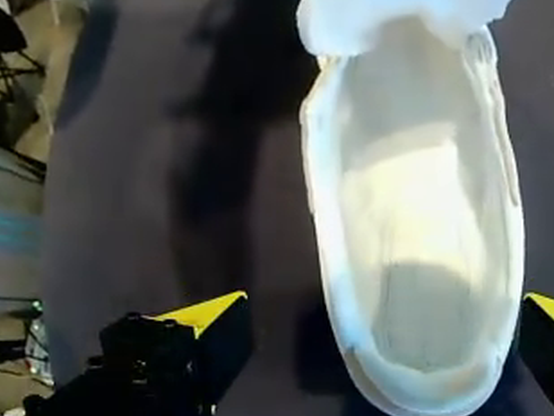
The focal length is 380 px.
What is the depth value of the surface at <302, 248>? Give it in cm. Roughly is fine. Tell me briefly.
About 24cm.

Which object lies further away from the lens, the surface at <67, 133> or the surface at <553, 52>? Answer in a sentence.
The surface at <67, 133> is further away.

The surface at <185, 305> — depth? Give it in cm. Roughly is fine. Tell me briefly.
About 27cm from the camera.

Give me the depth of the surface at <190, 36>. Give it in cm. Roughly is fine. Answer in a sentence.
It's roughly 31cm from the lens.

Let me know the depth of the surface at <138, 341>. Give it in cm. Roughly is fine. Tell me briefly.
Depth: 9cm.

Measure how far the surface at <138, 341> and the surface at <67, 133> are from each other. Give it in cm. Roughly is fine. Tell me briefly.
Around 34cm, point to point.

